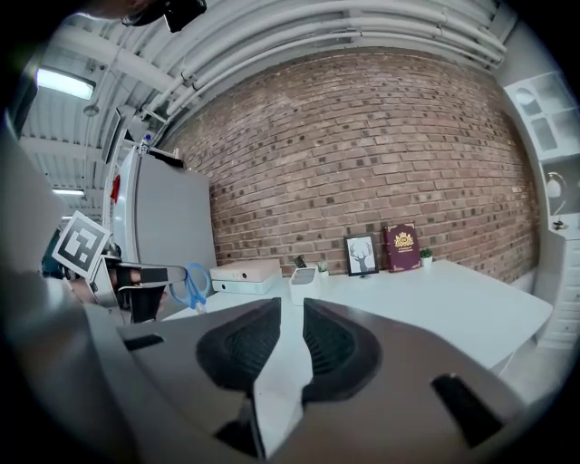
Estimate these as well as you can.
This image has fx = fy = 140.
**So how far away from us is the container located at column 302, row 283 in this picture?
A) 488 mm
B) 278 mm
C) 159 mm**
A

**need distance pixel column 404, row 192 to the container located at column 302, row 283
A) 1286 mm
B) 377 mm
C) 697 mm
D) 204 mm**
C

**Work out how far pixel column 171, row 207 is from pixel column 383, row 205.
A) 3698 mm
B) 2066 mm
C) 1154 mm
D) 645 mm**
C

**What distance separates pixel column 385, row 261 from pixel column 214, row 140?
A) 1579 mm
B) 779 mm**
A

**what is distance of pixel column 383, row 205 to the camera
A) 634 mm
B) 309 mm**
A

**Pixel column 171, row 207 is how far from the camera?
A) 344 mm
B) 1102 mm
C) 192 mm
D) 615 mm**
D

